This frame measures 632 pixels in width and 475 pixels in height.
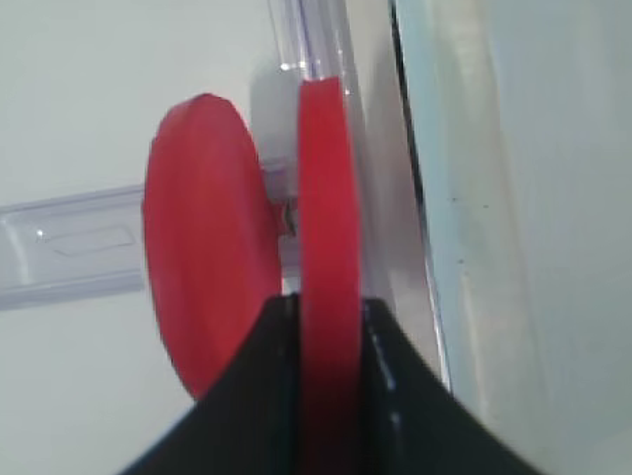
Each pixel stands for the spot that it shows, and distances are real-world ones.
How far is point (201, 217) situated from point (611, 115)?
123 mm

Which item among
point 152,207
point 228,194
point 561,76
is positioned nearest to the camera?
point 152,207

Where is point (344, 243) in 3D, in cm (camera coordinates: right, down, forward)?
(0.4, 0.1, 9.5)

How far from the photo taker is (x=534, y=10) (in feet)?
0.62

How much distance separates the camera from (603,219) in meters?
0.20

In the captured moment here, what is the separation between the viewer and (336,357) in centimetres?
9.3

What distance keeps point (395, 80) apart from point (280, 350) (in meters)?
0.12

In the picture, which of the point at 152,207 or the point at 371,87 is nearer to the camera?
the point at 152,207

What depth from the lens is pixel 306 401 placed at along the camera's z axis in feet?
0.31

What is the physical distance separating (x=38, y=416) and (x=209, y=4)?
0.16 m

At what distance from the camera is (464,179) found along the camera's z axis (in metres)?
0.21

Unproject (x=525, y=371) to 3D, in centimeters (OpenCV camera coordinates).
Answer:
(6.7, 4.2, 22.4)

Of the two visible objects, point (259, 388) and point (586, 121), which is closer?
point (259, 388)

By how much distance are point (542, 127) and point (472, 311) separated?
0.201ft

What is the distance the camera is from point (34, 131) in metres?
0.22

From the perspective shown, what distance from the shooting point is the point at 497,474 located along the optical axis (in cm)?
7.0

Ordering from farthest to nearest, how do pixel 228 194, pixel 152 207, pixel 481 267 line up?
pixel 481 267 > pixel 228 194 > pixel 152 207

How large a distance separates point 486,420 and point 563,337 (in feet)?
0.12

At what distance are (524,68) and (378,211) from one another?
61mm

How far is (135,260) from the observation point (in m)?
0.23

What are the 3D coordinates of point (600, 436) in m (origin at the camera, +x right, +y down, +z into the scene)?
(0.090, 0.063, 0.227)

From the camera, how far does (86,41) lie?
210mm
